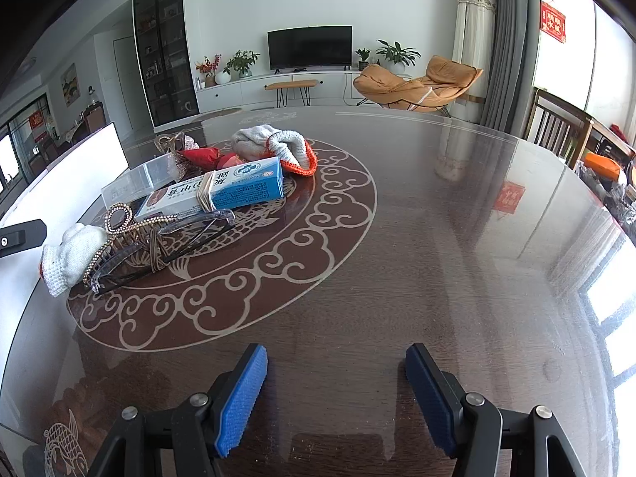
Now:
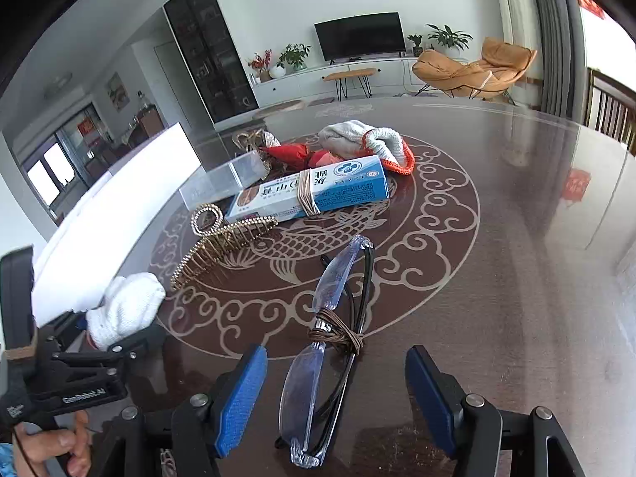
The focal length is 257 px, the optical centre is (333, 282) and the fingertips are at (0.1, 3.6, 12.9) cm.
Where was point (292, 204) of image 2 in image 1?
[192, 203]
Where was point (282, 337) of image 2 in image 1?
[170, 330]
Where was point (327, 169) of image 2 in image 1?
[229, 170]
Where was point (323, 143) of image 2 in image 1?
[234, 146]
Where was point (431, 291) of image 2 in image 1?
[311, 284]
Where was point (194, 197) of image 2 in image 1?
[115, 198]
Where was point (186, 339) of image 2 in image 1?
[92, 333]
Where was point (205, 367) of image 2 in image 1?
[108, 360]
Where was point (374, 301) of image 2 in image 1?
[254, 294]
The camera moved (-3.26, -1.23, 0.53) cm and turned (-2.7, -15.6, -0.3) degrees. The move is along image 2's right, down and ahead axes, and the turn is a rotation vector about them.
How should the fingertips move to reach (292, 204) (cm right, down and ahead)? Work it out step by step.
Match in image 1: (192, 203)
Lens distortion: too large to triangulate
Estimated depth ~ 21.4 cm
Right of the camera ~ -3.6 cm
Down from the camera ~ -6.8 cm
From the fingertips = (right, down, depth) - fingertips = (-3.6, -6.8, 21.4) - (0.1, 3.6, 12.9) = (-3.7, -10.4, 8.5) cm
Is that point where the fingertips would close? no
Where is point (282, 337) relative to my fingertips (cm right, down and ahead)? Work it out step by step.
Match in image 1: (170, 330)
Lens distortion: too large to triangulate
Estimated depth ~ 16.1 cm
Right of the camera ~ -3.3 cm
Down from the camera ~ 3.6 cm
From the fingertips = (right, down, depth) - fingertips = (-3.3, 3.6, 16.1) - (0.1, 3.6, 12.9) = (-3.4, 0.0, 3.2) cm
Is that point where the fingertips would close? no
